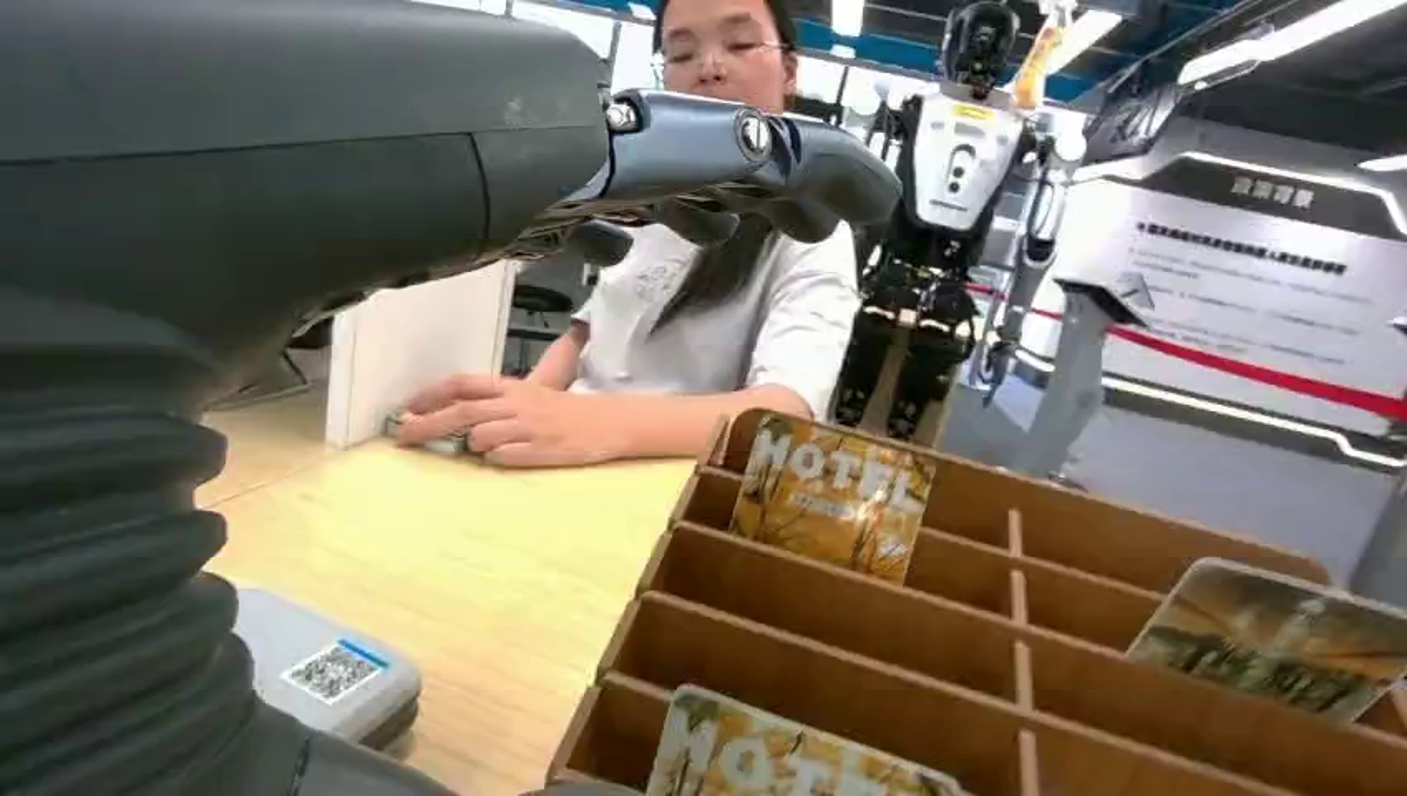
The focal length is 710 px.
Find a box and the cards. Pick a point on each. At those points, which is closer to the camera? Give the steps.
Box: pixel (1031, 662), depth ≈ 18.9 cm
Cards: pixel (832, 493), depth ≈ 21.3 cm
Comparison: 18.9 < 21.3
Closer to the camera: box
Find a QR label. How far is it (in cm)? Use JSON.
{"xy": [327, 677], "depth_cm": 23.0}
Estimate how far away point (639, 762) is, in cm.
16.3
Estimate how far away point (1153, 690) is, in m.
0.18
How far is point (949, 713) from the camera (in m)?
0.17
